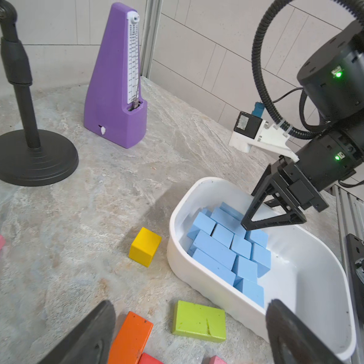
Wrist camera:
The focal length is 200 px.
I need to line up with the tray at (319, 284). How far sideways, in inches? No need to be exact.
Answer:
7 inches right
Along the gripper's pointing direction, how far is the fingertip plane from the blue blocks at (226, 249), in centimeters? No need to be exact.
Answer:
15 centimeters
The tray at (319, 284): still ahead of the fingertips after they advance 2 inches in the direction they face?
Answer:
yes
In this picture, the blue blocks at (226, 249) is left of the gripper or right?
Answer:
right
